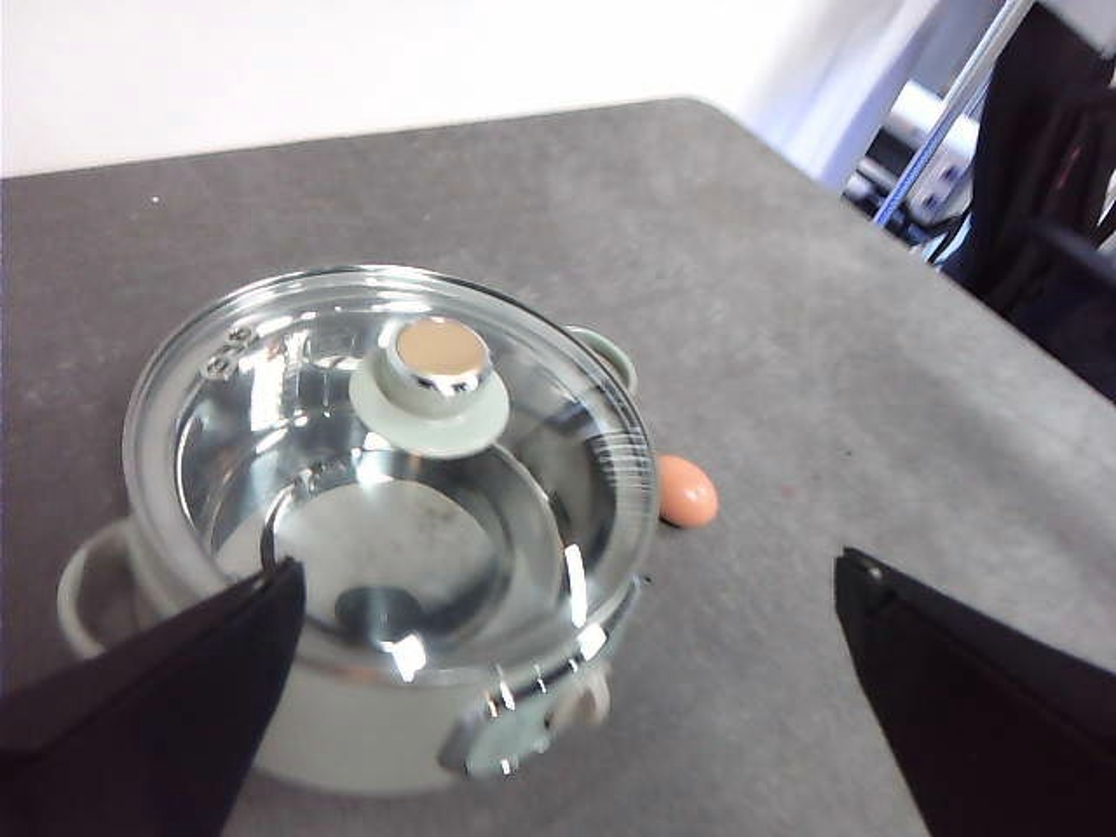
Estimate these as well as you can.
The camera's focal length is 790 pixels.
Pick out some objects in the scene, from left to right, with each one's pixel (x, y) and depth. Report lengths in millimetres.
1. glass pot lid: [457, 483]; 491 mm
2. brown egg: [687, 497]; 542 mm

